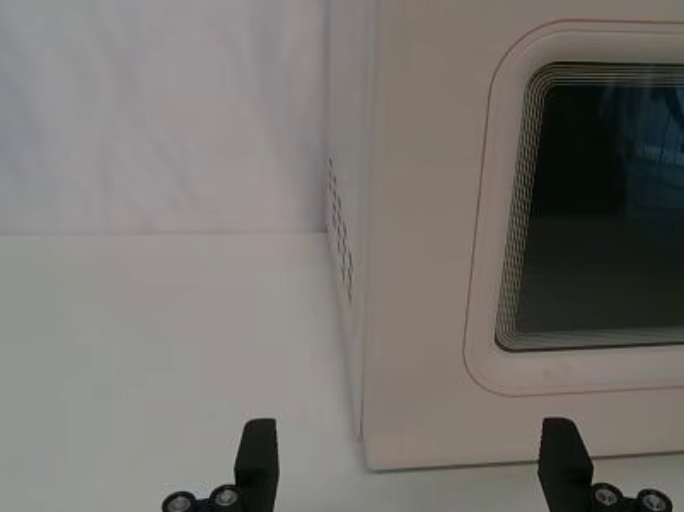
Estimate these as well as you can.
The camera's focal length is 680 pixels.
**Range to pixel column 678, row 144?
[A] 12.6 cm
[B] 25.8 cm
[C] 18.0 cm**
B

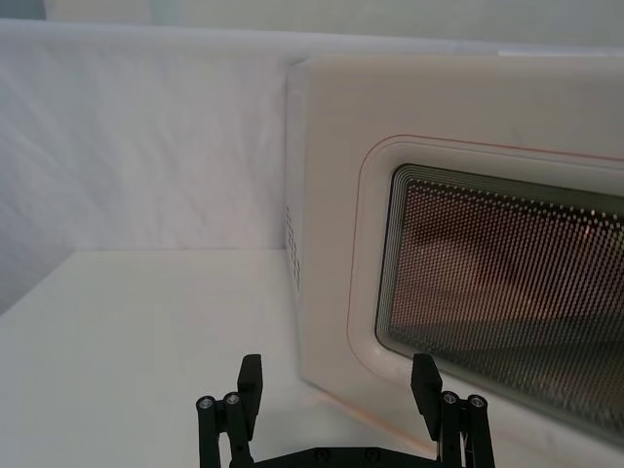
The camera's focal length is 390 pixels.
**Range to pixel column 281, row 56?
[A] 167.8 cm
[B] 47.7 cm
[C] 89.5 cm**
B

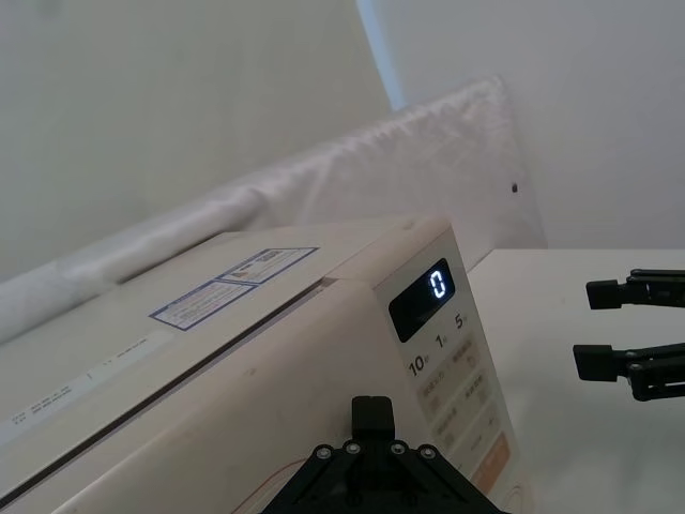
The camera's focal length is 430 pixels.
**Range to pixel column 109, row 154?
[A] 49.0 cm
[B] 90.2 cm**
A

